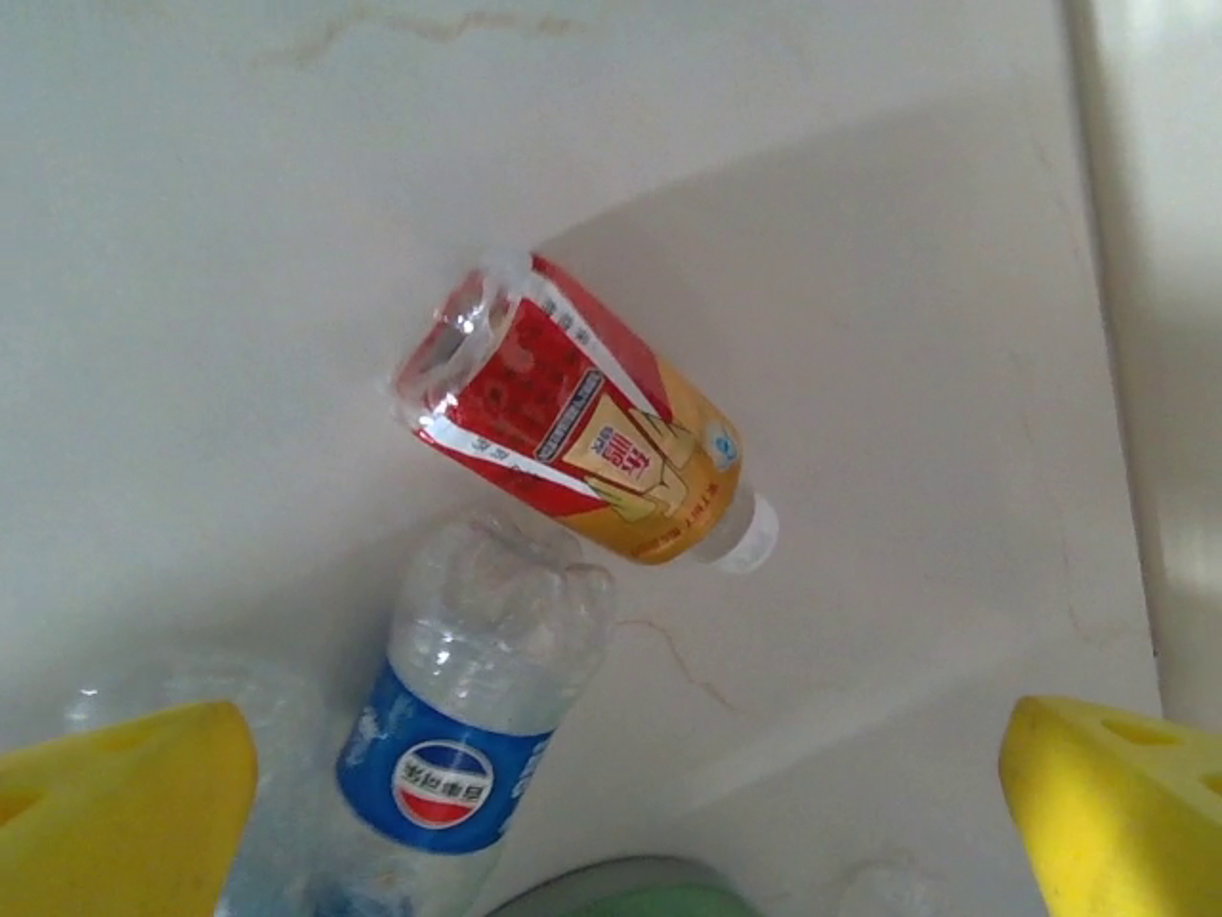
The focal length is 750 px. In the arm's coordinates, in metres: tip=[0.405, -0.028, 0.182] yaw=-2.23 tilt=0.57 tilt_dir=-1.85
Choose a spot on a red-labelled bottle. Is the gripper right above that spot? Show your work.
Red-labelled bottle: pixel (592, 449)
Going straight down, the gripper lands at: (352, 466)
Offset right in the picture ≈ 0.051 m
Offset up in the picture ≈ 0.011 m
Picture right, in the arm's axes = (cos(yaw), sin(yaw)) = (cos(-2.23), sin(-2.23)) = (-0.612, -0.790)
Picture up, in the arm's axes = (-sin(yaw), cos(yaw)) = (0.790, -0.612)
Move = offset right × picture right + offset up × picture up = 0.051 × (-0.612, -0.790) + 0.011 × (0.790, -0.612) = (-0.023, -0.047) m
Target = tip + move = (0.405, -0.028) + (-0.023, -0.047) = (0.382, -0.075) m
Distance to move = √((-0.023)² + (-0.047)²) = 0.052 m
Lined up (within 0.02 m)? 0.052 ≥ 0.02, so no
